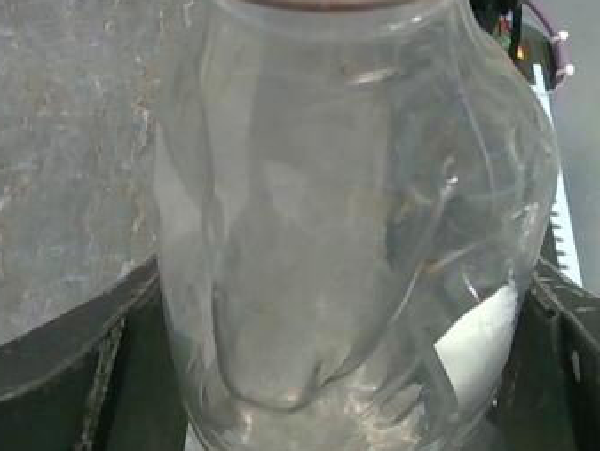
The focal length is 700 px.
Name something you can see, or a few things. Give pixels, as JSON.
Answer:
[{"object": "clear bottle", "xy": [345, 196]}]

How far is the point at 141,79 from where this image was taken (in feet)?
1.707

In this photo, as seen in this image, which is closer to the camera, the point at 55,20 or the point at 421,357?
the point at 421,357

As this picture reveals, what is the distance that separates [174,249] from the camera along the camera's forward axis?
97 mm

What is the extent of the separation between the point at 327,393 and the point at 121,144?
420 millimetres

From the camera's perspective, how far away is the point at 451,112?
8.1 centimetres

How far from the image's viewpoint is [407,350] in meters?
0.092

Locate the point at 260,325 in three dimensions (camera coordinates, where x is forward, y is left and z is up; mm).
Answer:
(91, 5, -13)

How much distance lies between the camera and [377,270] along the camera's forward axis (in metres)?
0.086

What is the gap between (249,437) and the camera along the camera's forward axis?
0.102 meters

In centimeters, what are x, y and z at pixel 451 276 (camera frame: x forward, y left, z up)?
(8.9, -1.9, -0.6)

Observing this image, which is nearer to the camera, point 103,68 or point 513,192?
point 513,192

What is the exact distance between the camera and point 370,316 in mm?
89

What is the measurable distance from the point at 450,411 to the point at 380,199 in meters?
0.036

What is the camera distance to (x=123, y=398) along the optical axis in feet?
0.326

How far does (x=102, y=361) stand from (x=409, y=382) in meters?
0.040

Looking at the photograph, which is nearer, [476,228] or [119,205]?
[476,228]

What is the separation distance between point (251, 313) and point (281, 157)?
2.2cm
